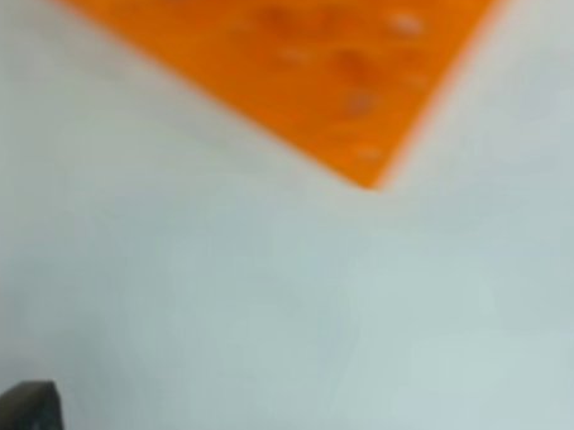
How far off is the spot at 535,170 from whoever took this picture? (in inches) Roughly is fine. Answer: About 13 in from the camera.
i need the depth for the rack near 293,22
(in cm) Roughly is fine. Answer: Somewhere near 33 cm.
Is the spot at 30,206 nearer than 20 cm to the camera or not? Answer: No
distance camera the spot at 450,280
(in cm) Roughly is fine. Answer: The depth is 35 cm.
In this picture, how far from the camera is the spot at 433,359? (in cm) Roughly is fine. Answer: Looks like 35 cm.
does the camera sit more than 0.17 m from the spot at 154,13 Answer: Yes
